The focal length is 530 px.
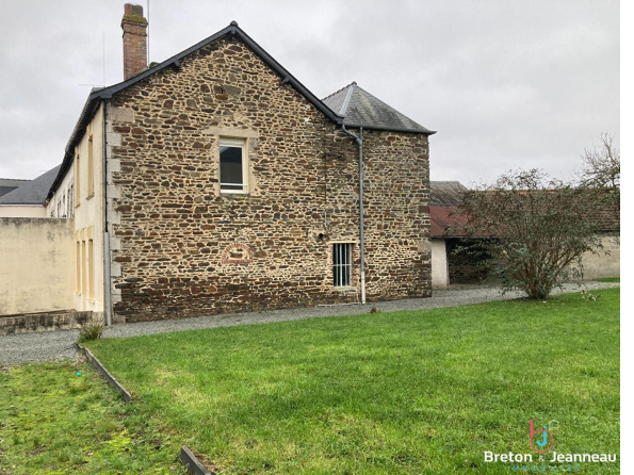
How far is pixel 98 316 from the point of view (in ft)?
40.3

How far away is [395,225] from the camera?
1644 cm

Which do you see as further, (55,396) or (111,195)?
(111,195)

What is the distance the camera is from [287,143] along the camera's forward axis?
14.9 meters

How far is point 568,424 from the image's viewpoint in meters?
4.32

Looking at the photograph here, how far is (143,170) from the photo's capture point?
12968 millimetres

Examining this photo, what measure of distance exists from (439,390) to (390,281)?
36.4ft

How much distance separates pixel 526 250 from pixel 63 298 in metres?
13.9

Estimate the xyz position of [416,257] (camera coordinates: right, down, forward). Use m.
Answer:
(3.10, 0.62, 16.75)

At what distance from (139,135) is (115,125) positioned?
0.58 metres

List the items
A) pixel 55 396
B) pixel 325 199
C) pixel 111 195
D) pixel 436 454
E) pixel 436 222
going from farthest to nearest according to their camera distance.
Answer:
pixel 436 222 → pixel 325 199 → pixel 111 195 → pixel 55 396 → pixel 436 454

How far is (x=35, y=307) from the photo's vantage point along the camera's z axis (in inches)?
650

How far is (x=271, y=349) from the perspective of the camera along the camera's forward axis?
322 inches

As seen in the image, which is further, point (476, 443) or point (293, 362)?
point (293, 362)

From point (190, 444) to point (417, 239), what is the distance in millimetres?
13238

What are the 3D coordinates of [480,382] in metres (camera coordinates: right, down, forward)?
(1.68, 1.50, 5.54)

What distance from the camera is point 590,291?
663 inches

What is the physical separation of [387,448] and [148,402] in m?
2.88

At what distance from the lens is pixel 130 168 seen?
12.8m

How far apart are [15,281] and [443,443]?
15878mm

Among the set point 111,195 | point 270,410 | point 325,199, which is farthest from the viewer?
point 325,199

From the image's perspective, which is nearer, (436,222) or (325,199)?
(325,199)

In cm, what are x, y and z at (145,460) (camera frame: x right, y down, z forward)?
(-136, 177, 419)
